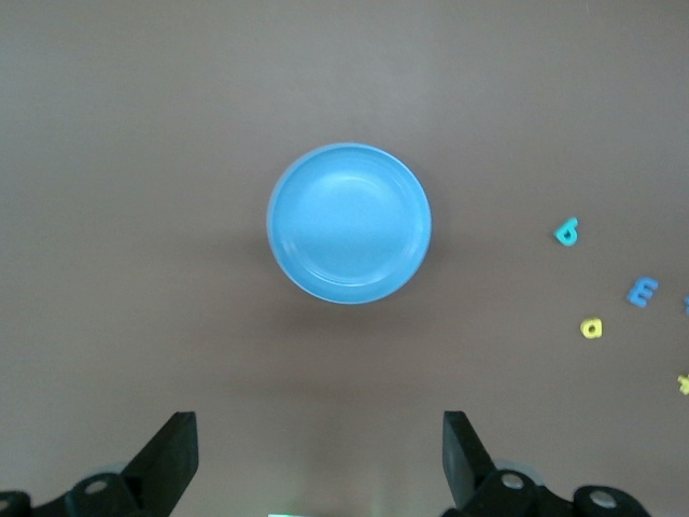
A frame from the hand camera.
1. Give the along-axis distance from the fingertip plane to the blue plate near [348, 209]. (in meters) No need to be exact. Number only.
0.37
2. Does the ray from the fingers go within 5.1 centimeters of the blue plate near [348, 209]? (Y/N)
N.
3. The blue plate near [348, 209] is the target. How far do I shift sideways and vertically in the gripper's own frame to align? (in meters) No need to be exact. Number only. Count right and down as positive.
0.01, -0.10
